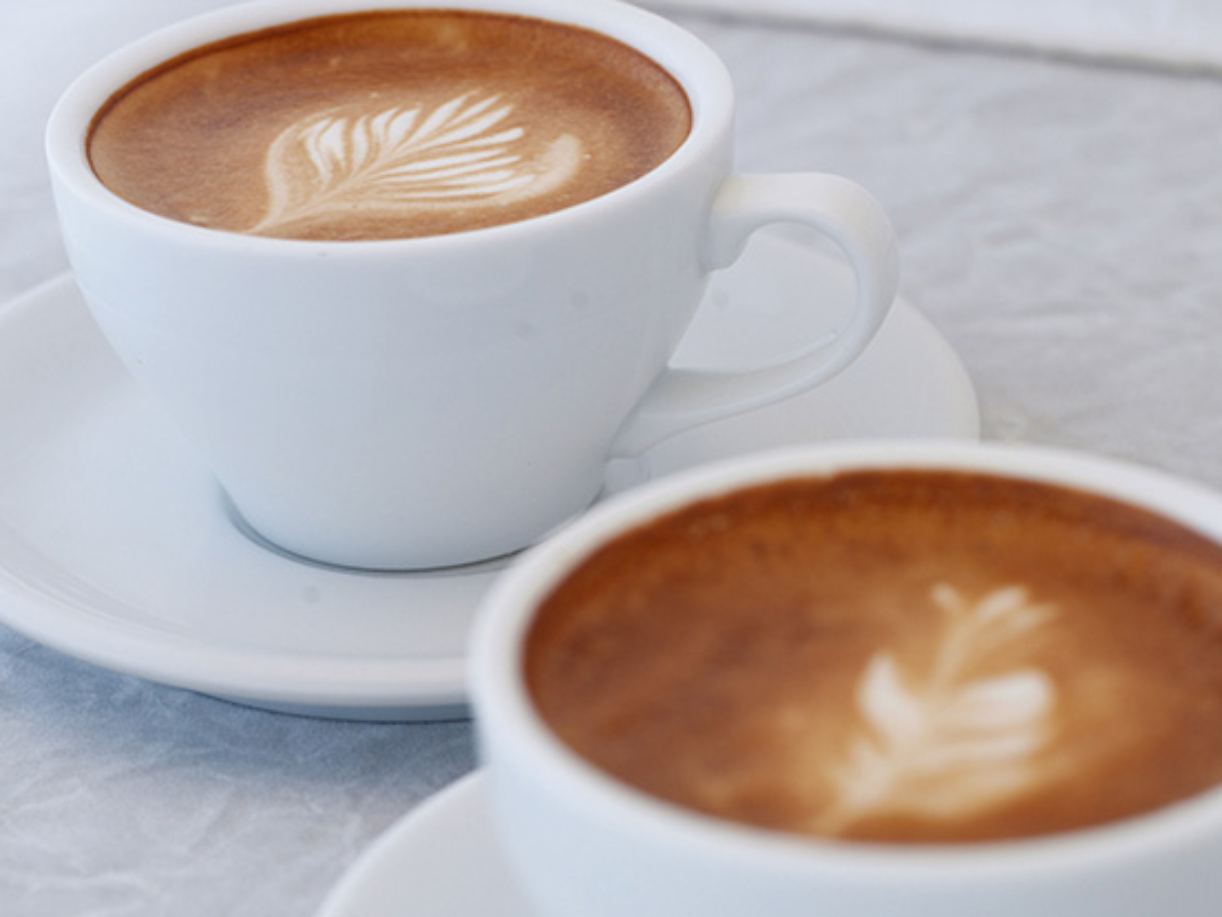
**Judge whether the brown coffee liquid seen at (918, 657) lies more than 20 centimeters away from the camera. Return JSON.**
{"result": true}

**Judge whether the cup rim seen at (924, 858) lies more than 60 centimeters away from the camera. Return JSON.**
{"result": false}

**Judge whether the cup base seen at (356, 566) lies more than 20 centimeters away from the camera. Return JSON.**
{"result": true}

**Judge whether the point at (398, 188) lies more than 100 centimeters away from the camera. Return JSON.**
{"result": false}

